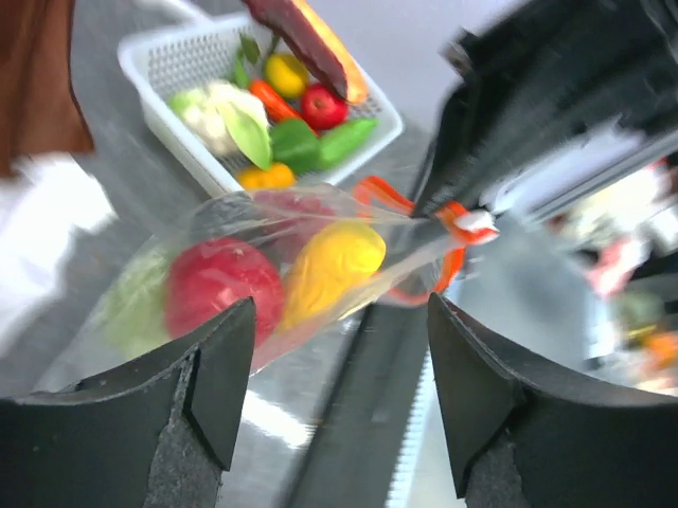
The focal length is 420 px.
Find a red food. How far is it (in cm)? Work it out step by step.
Location: (323, 110)
Edges: (304, 91), (337, 124)
Size in pixels = sqrt((337 - 304)^2 + (124 - 91)^2) = 47 px
Actual size ≈ 7.1 cm
Distance from the camera = focal length * actual size / size in pixels = 420 * 7.1 / 47 = 63.4 cm
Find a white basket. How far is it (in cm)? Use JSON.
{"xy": [165, 60], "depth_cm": 49.9}
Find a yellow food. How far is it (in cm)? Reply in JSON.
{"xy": [344, 253], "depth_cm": 24.6}
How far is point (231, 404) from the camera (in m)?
0.116
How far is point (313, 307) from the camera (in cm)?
25.6
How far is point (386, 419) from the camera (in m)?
0.543
